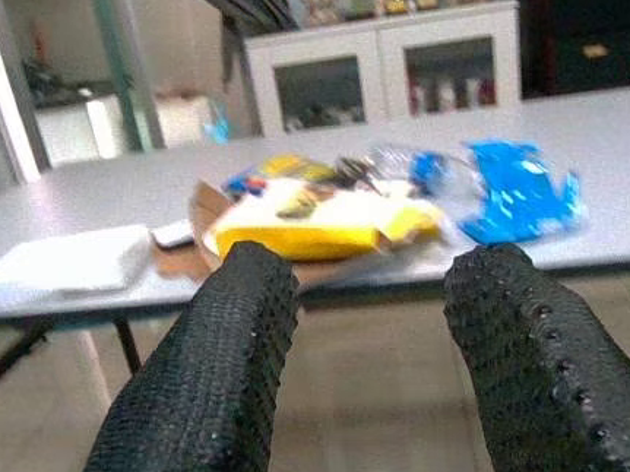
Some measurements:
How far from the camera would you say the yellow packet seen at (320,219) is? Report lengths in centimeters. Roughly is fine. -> 50 cm
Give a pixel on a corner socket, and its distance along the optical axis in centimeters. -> not in this picture
